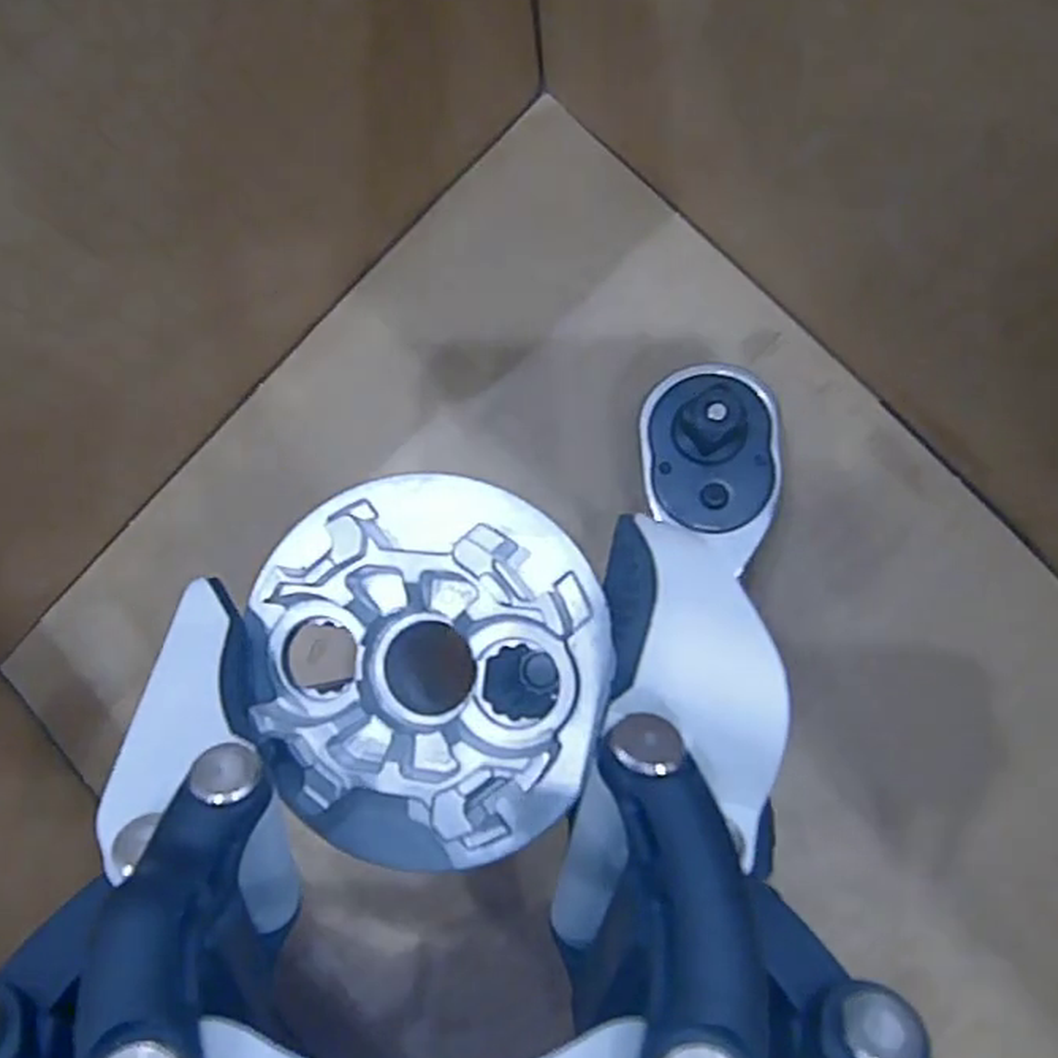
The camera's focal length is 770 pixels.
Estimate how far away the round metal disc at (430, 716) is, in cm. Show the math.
Physical span ≈ 5.6 cm
Edge pixels: (427, 474), (433, 869)
Span in the image = √((433 − 427)² + (869 − 474)²) = 395 px
Depth = focal length × physical span ÷ span in the image = 770 × 5.6 ÷ 395 = 10.9 cm
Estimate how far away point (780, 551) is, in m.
0.181
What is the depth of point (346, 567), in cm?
11.2
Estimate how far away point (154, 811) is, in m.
0.090
